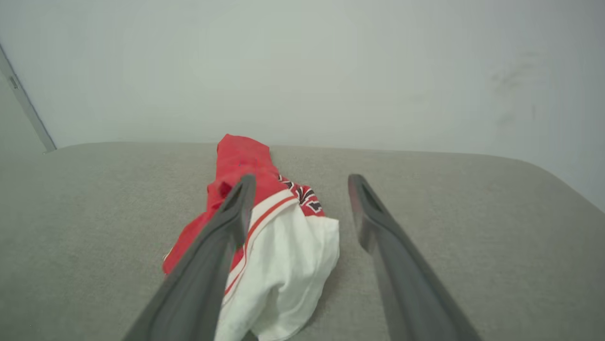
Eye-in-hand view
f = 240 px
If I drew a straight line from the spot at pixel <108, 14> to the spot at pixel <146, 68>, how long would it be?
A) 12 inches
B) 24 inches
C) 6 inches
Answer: C) 6 inches
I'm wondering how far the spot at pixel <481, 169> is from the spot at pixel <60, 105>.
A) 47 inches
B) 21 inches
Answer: A) 47 inches
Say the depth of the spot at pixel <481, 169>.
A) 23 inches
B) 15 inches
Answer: B) 15 inches
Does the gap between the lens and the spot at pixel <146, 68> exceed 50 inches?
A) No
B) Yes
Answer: A) No
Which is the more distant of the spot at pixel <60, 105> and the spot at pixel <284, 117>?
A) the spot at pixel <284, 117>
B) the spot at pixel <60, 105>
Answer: B) the spot at pixel <60, 105>
